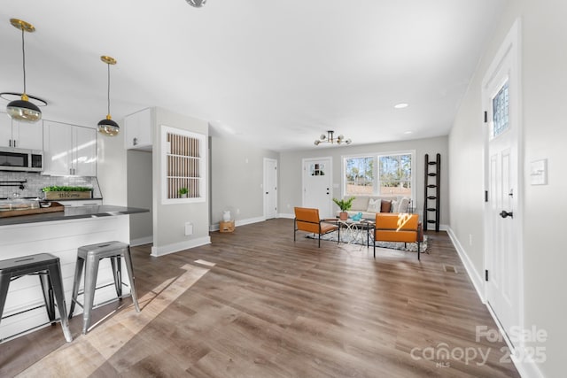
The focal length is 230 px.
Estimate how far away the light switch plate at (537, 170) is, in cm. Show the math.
Edge pixels: (539, 159), (539, 185)
Real span ≈ 13.8 cm
Span in the image = 185 - 159 = 26 px
Depth = focal length · real span / span in the image = 230 · 13.8 / 26 = 122.1 cm
